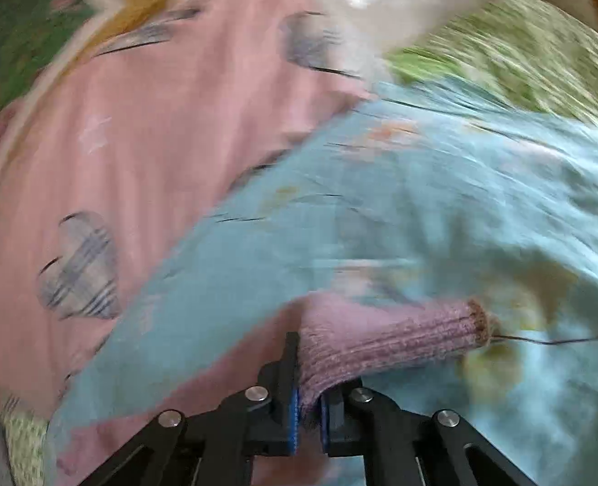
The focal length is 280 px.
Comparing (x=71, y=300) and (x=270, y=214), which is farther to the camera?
(x=71, y=300)

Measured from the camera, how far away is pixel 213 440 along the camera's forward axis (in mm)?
57

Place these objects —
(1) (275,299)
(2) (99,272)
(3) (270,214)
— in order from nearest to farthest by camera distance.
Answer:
(1) (275,299) < (3) (270,214) < (2) (99,272)

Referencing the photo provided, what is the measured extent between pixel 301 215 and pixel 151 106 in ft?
1.075

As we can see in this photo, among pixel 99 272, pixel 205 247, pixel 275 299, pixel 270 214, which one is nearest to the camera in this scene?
pixel 275 299

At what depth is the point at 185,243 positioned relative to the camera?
0.409m

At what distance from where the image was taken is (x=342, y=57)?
0.385 metres

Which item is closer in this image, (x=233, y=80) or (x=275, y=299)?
(x=275, y=299)

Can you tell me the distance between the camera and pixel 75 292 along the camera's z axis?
1.307ft

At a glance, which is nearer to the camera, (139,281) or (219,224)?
(219,224)

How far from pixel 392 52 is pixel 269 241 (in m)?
0.501

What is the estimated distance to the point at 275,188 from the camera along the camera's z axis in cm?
34.9

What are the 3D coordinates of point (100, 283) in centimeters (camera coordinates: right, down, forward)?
(-36.8, 6.6, 41.7)

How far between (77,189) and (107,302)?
0.216 m

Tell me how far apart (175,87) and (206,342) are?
389 mm

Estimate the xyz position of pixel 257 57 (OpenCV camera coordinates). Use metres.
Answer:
(-0.068, -0.302, 0.377)

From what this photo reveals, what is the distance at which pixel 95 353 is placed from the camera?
1.443 ft

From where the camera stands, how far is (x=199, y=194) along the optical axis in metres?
0.425

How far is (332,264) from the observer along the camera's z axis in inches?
9.01

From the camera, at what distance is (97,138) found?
1.189 feet

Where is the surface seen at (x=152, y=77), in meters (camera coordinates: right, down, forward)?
(-0.245, -0.284, 0.364)

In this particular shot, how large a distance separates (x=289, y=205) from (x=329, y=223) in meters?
0.070

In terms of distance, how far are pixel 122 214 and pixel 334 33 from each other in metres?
0.471
